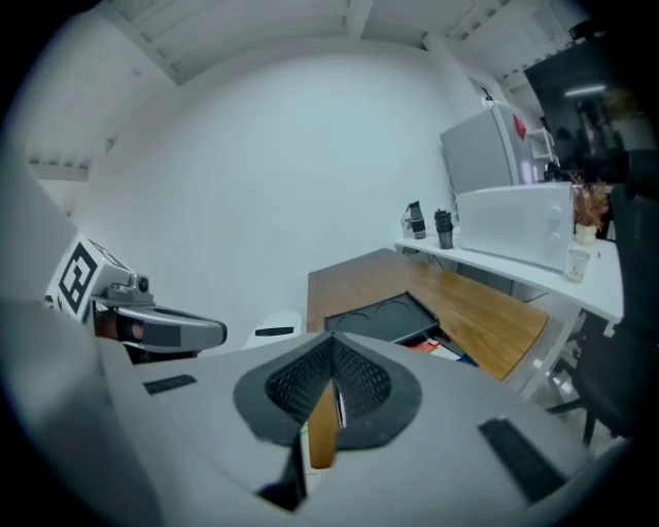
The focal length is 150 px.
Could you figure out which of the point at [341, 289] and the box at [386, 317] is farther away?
the point at [341, 289]
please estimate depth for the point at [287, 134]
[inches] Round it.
around 33 in
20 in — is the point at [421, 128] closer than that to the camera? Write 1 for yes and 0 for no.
0
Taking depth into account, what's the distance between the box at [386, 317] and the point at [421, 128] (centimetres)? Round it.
around 144 cm
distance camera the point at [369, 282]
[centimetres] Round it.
around 69 cm
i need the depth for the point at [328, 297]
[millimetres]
around 662 mm
